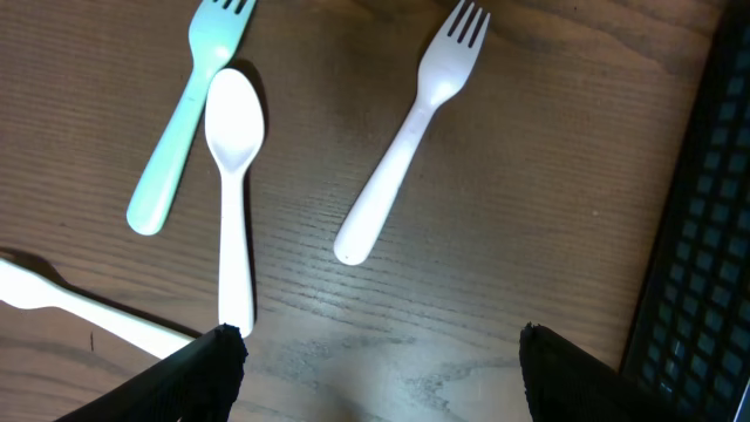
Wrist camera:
**Question:** Consider two statements: the white serving spoon near (236,129) is to the right of the fork near (451,53), and the white serving spoon near (236,129) is to the left of the fork near (451,53). Which statement holds, the second claim or the first claim?
**Answer:** The second claim

**Question:** To move the white serving spoon near (236,129) toward the middle of the image, do I slide it right or left?
**Answer:** Right

